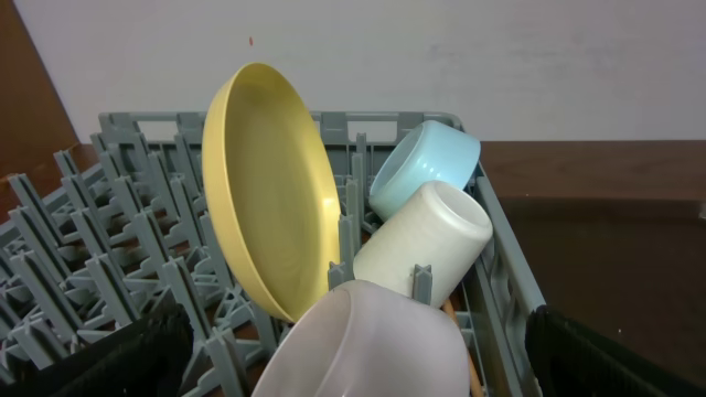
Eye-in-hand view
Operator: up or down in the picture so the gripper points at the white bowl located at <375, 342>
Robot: down
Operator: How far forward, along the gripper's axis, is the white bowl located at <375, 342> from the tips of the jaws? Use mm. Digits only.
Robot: 26
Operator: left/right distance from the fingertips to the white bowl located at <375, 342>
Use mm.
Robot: 9 right
